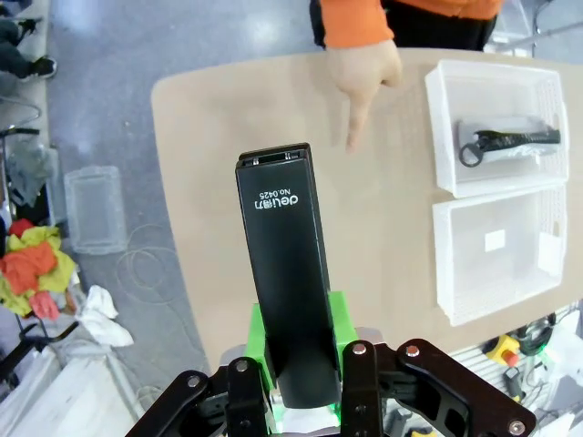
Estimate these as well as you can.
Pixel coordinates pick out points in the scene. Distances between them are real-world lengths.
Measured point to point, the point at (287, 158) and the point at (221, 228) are 16.5 in apart.
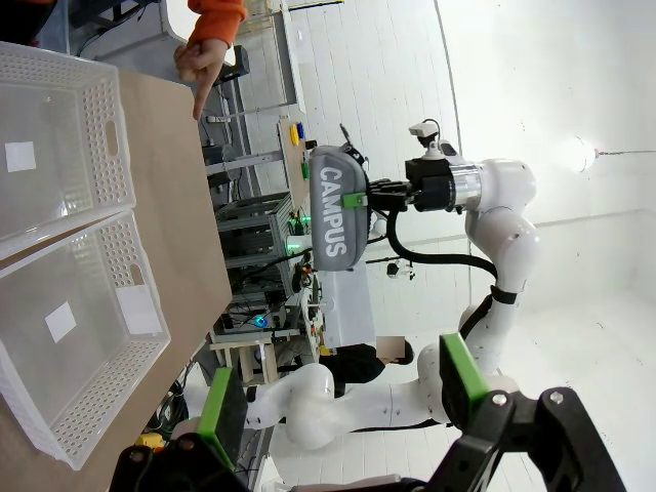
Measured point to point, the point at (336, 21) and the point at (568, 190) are 129.5 in apart.
